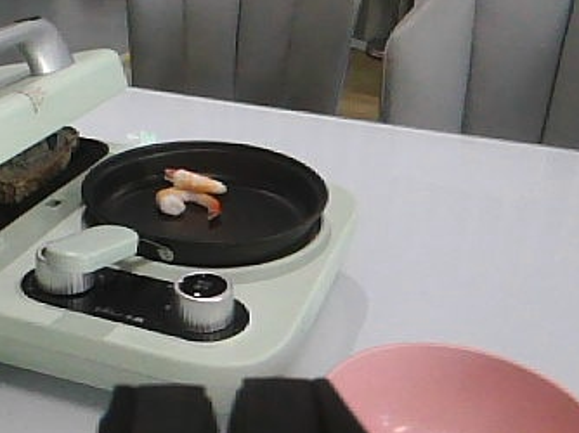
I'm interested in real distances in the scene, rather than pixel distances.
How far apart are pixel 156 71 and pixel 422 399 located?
1422 millimetres

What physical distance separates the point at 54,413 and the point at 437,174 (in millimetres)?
470

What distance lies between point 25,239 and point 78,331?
10.9cm

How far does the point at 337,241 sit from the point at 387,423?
13.1 centimetres

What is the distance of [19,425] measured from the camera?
0.451m

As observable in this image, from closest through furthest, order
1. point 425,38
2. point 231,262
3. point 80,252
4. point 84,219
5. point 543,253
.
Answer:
point 80,252
point 231,262
point 84,219
point 543,253
point 425,38

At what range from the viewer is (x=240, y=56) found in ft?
6.088

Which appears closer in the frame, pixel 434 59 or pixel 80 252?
pixel 80 252

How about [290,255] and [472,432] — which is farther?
[290,255]

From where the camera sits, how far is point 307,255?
52.6 cm

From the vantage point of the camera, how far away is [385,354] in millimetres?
448

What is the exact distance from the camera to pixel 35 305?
1.477 ft

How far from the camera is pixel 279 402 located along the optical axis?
10.7 centimetres

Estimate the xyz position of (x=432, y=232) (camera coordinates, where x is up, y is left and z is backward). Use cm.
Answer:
(-1.3, -11.5, -70.8)

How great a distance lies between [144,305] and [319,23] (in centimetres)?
136.2

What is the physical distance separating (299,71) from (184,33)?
0.257 meters

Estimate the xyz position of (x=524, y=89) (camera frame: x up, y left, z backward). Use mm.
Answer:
(192, -351, -1334)

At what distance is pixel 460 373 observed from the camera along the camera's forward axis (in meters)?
0.471

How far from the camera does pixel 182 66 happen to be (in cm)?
182.7

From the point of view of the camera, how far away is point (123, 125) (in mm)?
882

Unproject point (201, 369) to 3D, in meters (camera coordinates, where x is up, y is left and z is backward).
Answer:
(-0.076, 0.043, -0.421)

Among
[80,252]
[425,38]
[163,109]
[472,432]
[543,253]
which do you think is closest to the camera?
[80,252]

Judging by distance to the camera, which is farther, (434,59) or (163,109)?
(434,59)
